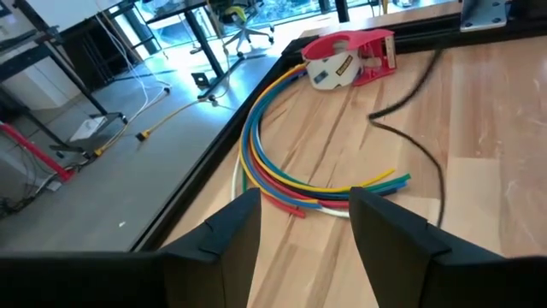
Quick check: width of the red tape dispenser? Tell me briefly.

I'd say 8.4 cm.

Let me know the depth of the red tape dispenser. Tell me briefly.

Approximately 39.0 cm.

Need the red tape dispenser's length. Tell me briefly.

Estimated 12.4 cm.

